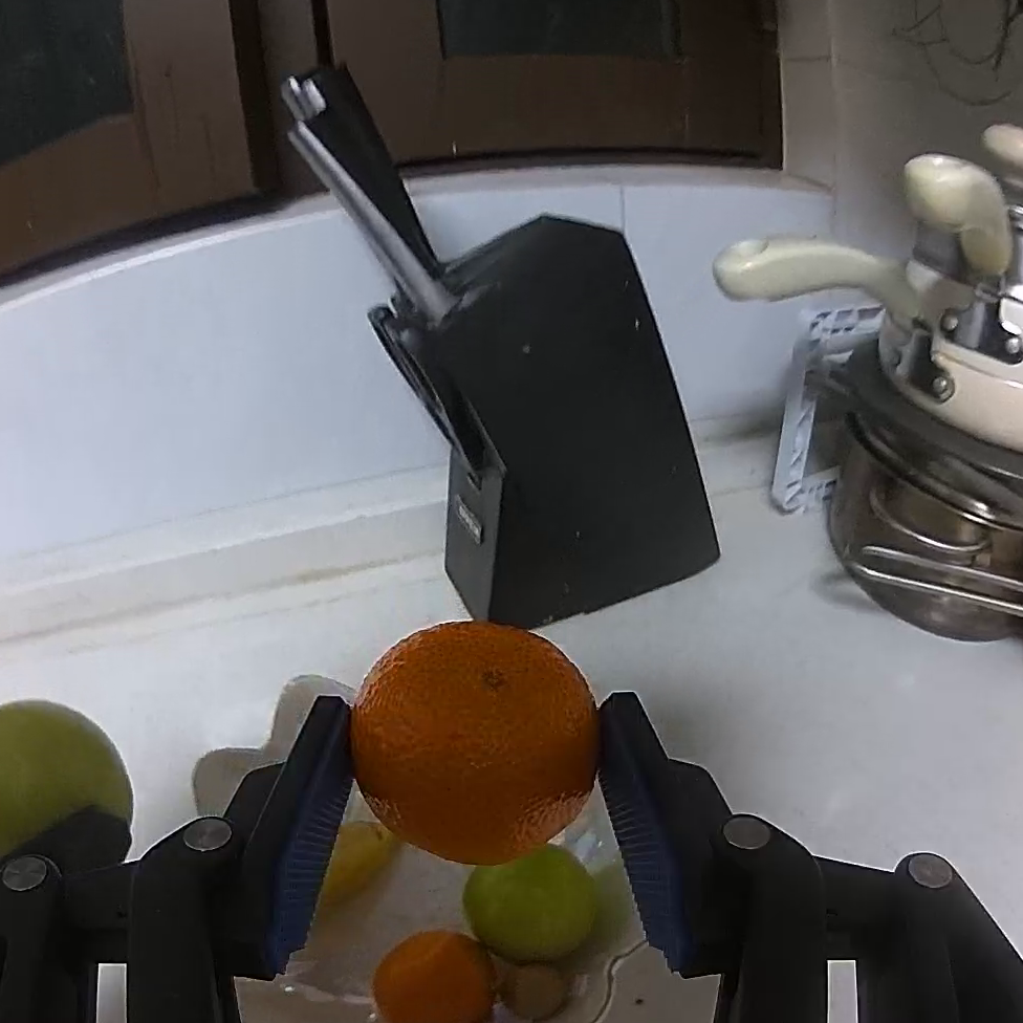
1. Trimming the image from the top edge downward, which of the orange located at <473, 734> or the green apple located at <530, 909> stays visible longer?
the green apple
2. Ranked by vertical place in the image, with rank 1 nearest the top edge, which of the green apple or the orange located at <473, 734> has the lower-numbered rank?
the orange
3. If something moved straight from the lens to each object at the same pace, which trip, to the orange located at <473, 734> or the green apple, would be quicker?
the orange
